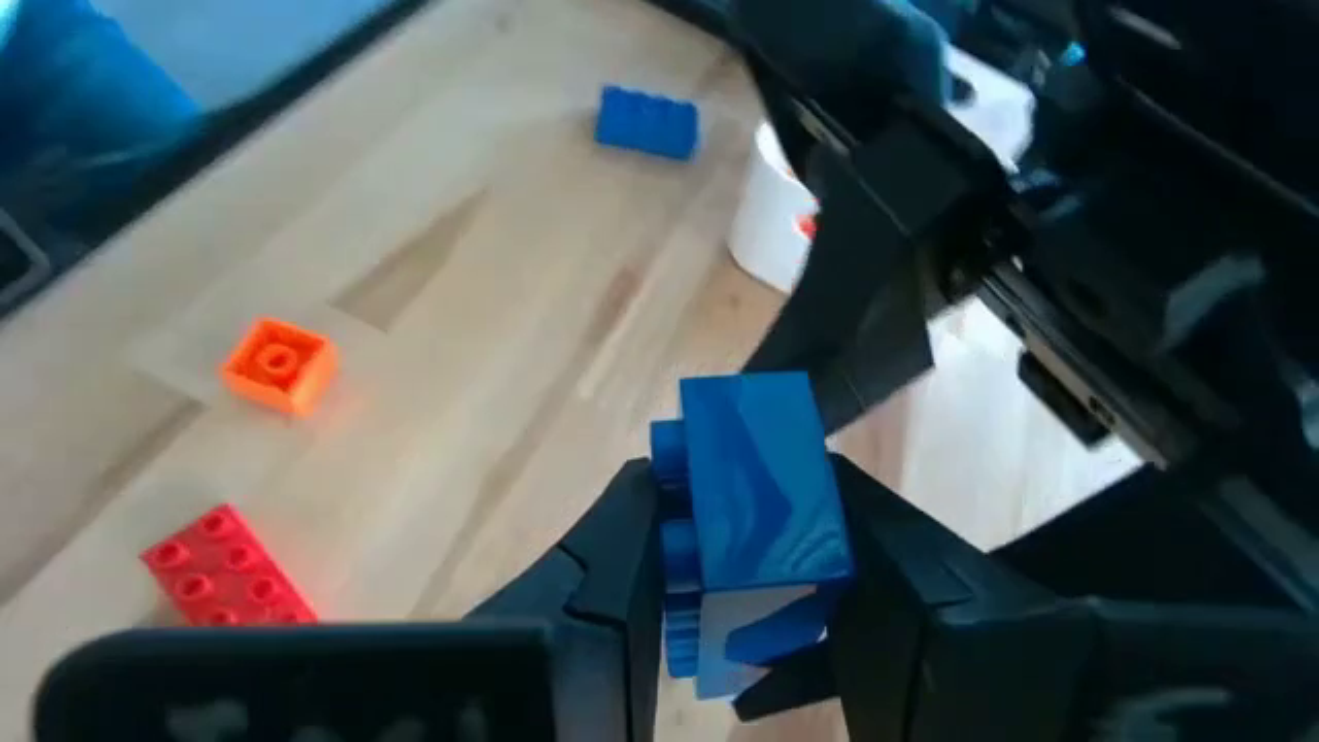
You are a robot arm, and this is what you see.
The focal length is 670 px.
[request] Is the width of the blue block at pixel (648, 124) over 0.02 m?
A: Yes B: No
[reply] A
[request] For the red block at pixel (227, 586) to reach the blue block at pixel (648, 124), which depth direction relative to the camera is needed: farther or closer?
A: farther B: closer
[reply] A
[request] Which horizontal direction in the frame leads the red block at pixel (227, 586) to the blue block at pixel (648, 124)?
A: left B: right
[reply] B
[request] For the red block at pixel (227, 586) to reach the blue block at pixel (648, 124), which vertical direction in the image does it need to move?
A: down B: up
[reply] B
